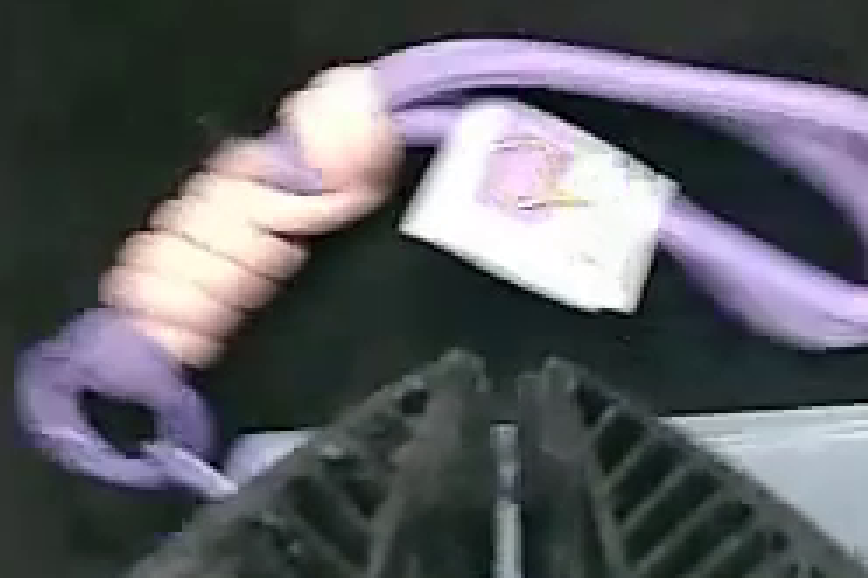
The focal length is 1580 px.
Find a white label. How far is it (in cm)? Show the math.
Location: (540, 204)
Endpoints: (434, 158), (652, 252)
Size in pixels = √((652 - 434)² + (252 - 158)²) = 237 px
Real size ≈ 3.4 cm
Distance = focal length · real size / size in pixels = 1580 · 3.4 / 237 = 22.7 cm
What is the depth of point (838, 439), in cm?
23.4
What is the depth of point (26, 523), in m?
0.227
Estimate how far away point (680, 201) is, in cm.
23.4
